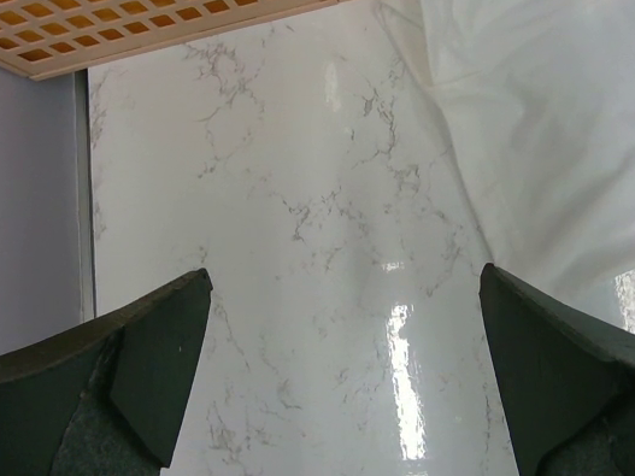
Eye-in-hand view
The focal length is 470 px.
how far away is the spot at pixel 483,419 from the camera in this shot
[A] 48.5 cm [B] 28.0 cm
=> B
how far away is the spot at pixel 613,287 from the camera in this shot
[A] 26.3 cm [B] 36.9 cm [C] 18.7 cm
=> A
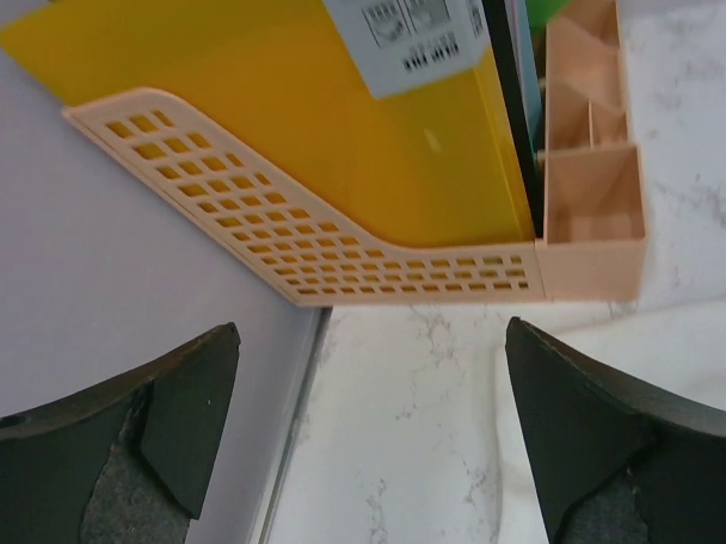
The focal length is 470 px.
how far away is the spot at pixel 147,514 from the camera in this shot
[A] 2.2 cm [B] 4.5 cm [C] 9.0 cm [D] 1.1 cm
=> C
how far away is the spot at pixel 104,129 from the camera in this shot
[A] 19.2 cm [B] 29.0 cm
=> B
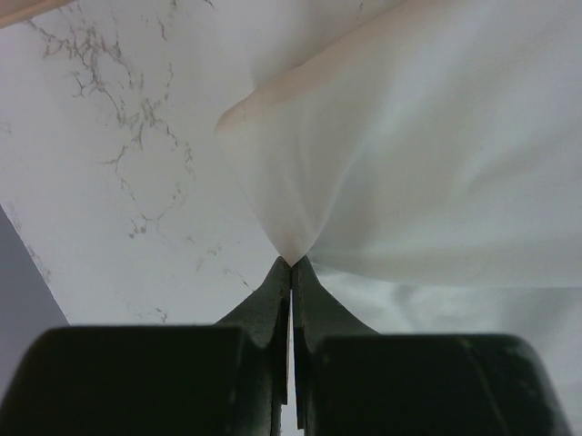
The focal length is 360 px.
how far away is the spot at pixel 235,145 from the camera in this shot
[A] 3.6 cm [B] 29.7 cm [C] 14.7 cm [D] 7.3 cm
=> C
how far away is the spot at pixel 158,106 from the camera in this shot
[A] 14.8 cm [B] 43.3 cm [C] 21.1 cm [D] 30.3 cm
=> A
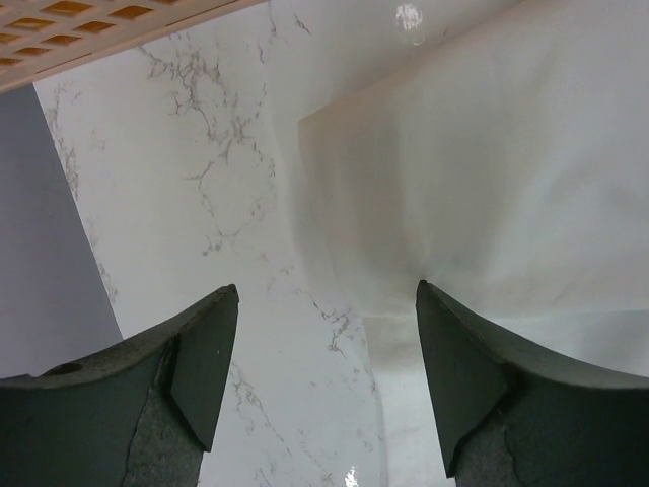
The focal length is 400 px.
how far away is the spot at pixel 137,29 from the camera in this shot
[A] 34.2 cm [B] 16.6 cm [C] 70.4 cm
=> B
how far away is the spot at pixel 157,191 from the camera in this shot
[A] 21.1 cm [B] 6.4 cm [C] 11.6 cm [D] 38.2 cm
=> A
